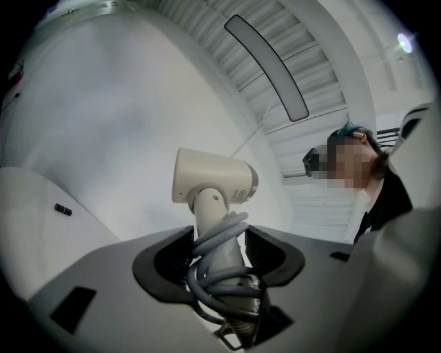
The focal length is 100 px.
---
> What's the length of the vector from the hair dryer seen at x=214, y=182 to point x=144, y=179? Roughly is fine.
Straight line: 59 cm.
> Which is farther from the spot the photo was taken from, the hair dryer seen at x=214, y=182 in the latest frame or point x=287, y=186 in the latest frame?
That would be point x=287, y=186 in the latest frame.
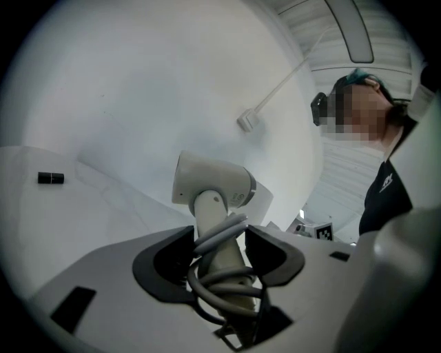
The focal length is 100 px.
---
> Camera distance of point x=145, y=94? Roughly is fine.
Around 27 cm.
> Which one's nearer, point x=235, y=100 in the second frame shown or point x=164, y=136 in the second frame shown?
Point x=164, y=136 in the second frame shown sits closer.
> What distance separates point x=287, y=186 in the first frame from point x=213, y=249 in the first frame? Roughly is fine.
Approximately 182 cm.
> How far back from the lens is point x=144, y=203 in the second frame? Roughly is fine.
I'd estimate 35 cm.
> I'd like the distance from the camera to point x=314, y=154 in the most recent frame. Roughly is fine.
Around 101 cm.
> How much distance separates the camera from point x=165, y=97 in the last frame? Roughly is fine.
Approximately 31 cm.
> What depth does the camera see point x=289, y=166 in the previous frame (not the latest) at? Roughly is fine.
148 cm from the camera.
